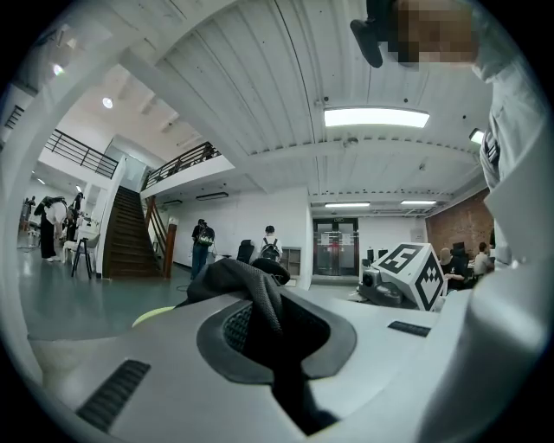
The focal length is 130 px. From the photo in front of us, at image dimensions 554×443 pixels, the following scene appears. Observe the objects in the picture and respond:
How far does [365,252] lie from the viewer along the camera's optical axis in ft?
14.820

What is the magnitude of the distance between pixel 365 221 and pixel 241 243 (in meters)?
4.889

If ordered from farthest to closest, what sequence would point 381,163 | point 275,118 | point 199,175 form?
1. point 199,175
2. point 381,163
3. point 275,118

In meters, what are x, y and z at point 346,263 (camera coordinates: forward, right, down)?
(4.764, 2.911, 1.720)

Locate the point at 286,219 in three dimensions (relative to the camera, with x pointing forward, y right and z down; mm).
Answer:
(3127, 291, -45)

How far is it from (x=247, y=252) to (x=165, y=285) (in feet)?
6.317

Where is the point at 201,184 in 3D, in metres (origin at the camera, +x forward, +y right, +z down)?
(3.462, -2.161, -1.075)

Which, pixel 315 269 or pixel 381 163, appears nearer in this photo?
pixel 381 163

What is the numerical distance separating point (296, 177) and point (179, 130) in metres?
6.271

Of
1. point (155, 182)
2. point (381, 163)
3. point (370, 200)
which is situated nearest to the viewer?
point (381, 163)

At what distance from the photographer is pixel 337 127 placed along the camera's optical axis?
1502 mm

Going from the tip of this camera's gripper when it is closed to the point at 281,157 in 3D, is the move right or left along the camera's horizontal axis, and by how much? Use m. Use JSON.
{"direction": "right", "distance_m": 0.104}

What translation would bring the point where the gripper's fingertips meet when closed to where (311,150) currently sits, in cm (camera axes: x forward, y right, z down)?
(173.8, 55.7, -115.0)

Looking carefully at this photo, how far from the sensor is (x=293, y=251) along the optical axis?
2.816 meters

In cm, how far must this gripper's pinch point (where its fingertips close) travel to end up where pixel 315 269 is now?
564.3

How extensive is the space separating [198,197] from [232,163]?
1.988m

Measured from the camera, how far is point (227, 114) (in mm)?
1407

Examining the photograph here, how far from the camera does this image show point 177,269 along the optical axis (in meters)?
3.385

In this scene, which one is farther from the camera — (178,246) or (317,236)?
(317,236)

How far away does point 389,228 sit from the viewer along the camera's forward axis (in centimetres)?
435.3

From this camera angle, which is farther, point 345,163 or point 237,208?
point 237,208

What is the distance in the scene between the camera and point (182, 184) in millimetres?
2925

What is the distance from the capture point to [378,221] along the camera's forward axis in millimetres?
4588

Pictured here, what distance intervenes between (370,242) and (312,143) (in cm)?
471.4

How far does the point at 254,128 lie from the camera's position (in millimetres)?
1658

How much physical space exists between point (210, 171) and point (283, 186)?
1.807 m

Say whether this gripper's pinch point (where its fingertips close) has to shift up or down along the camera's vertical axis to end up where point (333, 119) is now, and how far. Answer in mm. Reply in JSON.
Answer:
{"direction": "up", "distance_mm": 1063}
